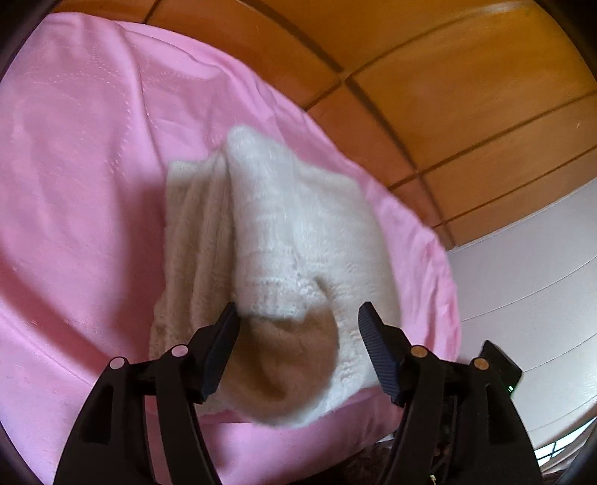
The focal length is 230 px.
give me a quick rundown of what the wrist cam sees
A bundled cream, fuzzy-looking cloth sits on a wrinkled pink fabric, with black gripper fingers reaching in from the bottom. Behind it is a brown paneled surface with dark seams, and a pale white surface is off to the right.

What's the difference between how far the spot at pixel (x=258, y=101) is and how far the spot at pixel (x=129, y=313) is from the camera? Roughly is fine.
Approx. 18 centimetres

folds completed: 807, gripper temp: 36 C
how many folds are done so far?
807 folds

How far away from the viewer does the point @ (x=429, y=93) sit? Roughly is fine.
Approx. 36 centimetres

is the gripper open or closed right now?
open

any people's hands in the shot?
no, none visible

